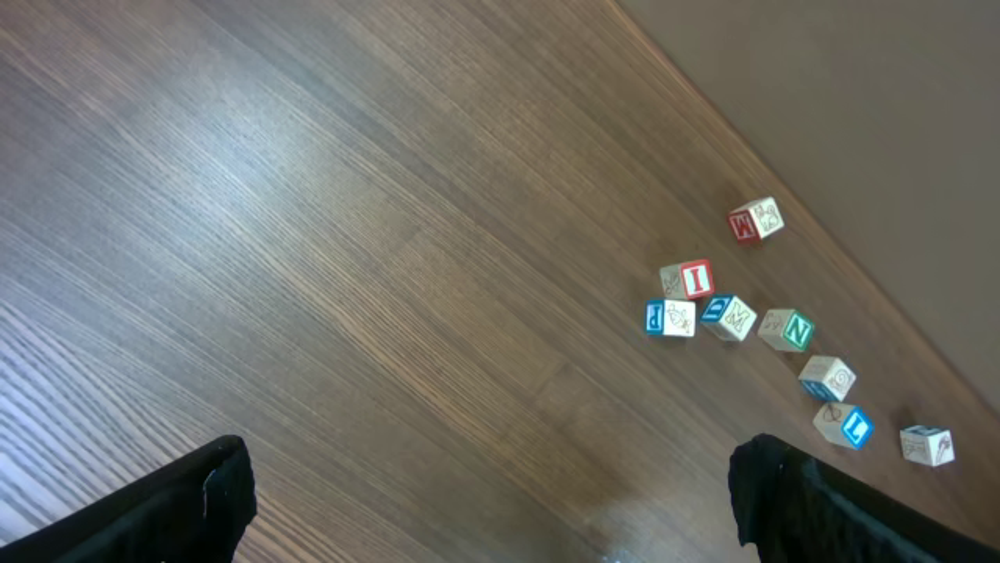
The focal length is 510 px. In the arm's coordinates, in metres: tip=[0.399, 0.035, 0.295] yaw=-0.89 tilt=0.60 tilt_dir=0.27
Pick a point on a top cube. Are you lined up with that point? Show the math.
Top cube: at (755, 219)
Going straight down, the gripper lands at: (392, 358)
Error right in the image ≈ 0.317 m
Error up in the image ≈ 0.126 m
Image right, in the arm's axes = (cos(yaw), sin(yaw)) = (cos(-0.89), sin(-0.89)) = (0.629, -0.777)
Image up, in the arm's axes = (-sin(yaw), cos(yaw)) = (0.777, 0.629)
Move = error right × image right + error up × image up = 0.317 × (0.629, -0.777) + 0.126 × (0.777, 0.629) = (0.297, -0.167) m
Target = tip + move = (0.399, 0.035) + (0.297, -0.167) = (0.696, -0.132) m
Distance to move = √(0.297² + (-0.167)²) = 0.341 m
Lined up (within 0.02 m)? 0.341 ≥ 0.02, so no
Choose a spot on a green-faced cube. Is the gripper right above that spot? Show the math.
Green-faced cube: at (786, 329)
Going straight down, the gripper lands at: (392, 358)
Error right in the image ≈ 0.350 m
Error up in the image ≈ 0.027 m
Image right, in the arm's axes = (cos(yaw), sin(yaw)) = (cos(-0.89), sin(-0.89)) = (0.629, -0.777)
Image up, in the arm's axes = (-sin(yaw), cos(yaw)) = (0.777, 0.629)
Move = error right × image right + error up × image up = 0.350 × (0.629, -0.777) + 0.027 × (0.777, 0.629) = (0.241, -0.255) m
Target = tip + move = (0.399, 0.035) + (0.241, -0.255) = (0.640, -0.220) m
Distance to move = √(0.241² + (-0.255)²) = 0.351 m
Lined up (within 0.02 m)? 0.351 ≥ 0.02, so no
